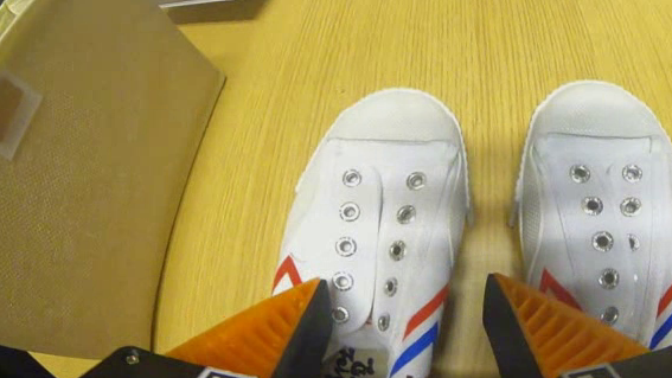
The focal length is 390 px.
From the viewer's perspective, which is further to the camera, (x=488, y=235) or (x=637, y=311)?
(x=488, y=235)

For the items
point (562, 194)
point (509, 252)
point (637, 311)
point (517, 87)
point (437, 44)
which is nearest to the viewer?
point (637, 311)

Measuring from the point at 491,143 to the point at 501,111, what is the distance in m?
0.03

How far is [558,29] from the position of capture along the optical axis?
0.21m

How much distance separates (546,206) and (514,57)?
138 mm

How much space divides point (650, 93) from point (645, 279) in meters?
0.15

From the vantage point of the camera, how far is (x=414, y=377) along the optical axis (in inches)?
5.24

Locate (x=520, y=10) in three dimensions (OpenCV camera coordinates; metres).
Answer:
(0.131, -0.147, 0.230)

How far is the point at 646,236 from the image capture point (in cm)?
11.7

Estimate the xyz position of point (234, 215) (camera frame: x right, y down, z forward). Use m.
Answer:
(-0.069, 0.022, 0.259)

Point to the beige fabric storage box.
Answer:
[52,179]

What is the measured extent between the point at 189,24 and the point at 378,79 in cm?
25.0

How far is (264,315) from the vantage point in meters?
0.13

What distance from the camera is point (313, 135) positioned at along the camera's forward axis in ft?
0.84

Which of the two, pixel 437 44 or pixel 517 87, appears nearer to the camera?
pixel 517 87

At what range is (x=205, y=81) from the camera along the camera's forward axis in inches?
11.17

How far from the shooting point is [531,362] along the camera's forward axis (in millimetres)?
85

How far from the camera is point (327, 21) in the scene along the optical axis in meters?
0.29
